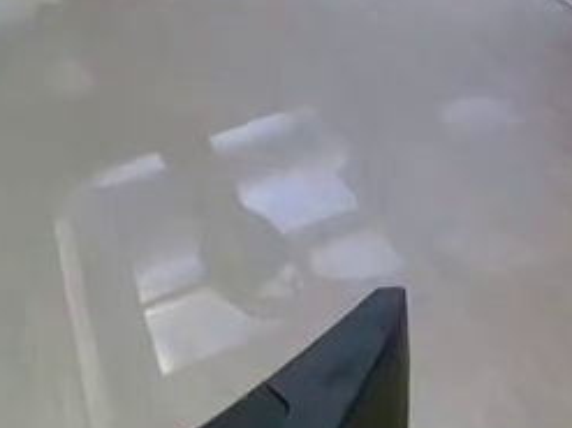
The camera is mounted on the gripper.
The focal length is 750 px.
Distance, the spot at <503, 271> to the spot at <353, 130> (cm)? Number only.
10.5
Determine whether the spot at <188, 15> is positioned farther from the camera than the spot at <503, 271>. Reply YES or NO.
YES
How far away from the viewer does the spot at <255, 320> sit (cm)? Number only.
25.3
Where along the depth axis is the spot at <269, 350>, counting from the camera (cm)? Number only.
24.2
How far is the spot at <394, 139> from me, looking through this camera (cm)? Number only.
31.5
